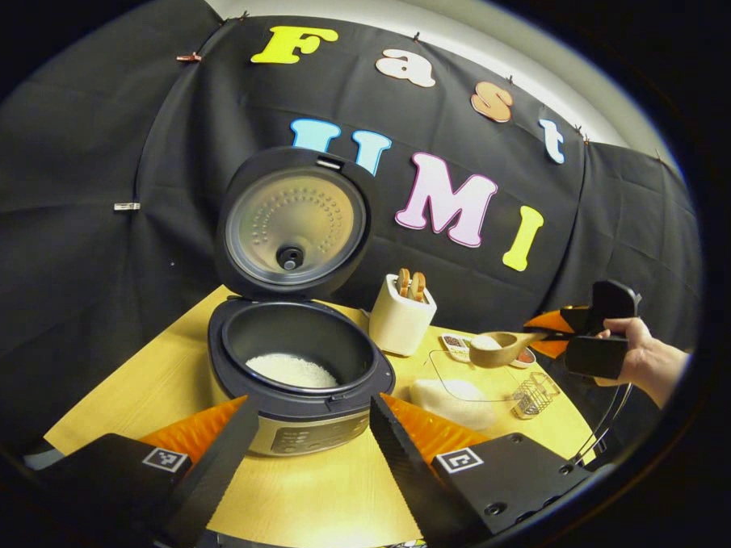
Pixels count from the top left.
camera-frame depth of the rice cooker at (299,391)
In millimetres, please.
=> It's roughly 229 mm from the lens.
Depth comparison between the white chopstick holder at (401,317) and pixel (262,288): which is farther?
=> The white chopstick holder at (401,317) is further away.
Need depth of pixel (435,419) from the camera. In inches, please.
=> Roughly 4.3 in from the viewpoint.
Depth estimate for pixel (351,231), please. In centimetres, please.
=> The camera is 39.9 cm from pixel (351,231).
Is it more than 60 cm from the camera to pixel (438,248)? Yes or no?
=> yes
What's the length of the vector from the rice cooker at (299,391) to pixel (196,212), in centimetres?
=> They're about 76.6 cm apart.
